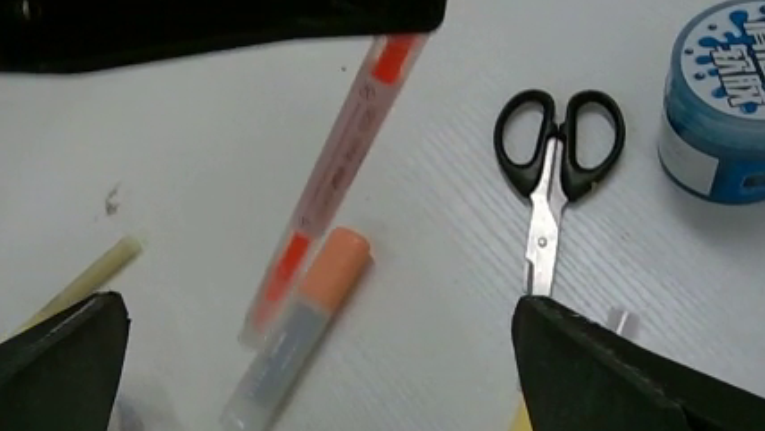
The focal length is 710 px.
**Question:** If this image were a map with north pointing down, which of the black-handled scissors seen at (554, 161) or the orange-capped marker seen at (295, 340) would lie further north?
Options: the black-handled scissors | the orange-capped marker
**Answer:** the orange-capped marker

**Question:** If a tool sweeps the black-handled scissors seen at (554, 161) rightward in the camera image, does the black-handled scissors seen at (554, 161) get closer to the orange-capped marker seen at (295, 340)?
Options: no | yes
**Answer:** no

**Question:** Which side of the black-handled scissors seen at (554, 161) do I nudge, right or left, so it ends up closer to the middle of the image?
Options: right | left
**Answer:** right

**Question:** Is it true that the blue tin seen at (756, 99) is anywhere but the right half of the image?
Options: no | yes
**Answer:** no

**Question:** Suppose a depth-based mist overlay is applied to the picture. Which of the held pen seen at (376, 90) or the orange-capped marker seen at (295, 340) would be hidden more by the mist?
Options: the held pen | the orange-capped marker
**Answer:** the orange-capped marker

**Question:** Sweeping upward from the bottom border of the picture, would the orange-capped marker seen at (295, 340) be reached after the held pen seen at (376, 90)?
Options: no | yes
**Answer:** no

